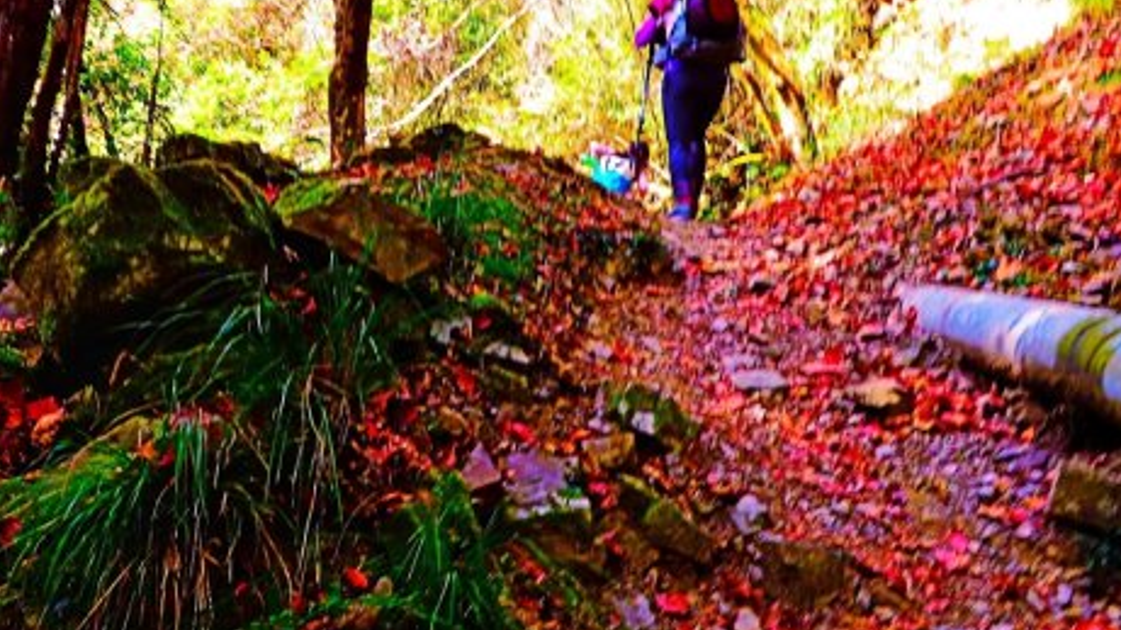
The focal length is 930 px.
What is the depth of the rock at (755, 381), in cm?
532.0
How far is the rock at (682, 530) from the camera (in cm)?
366.0
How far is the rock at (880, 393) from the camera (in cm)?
493.6
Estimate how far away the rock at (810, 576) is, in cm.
359.8
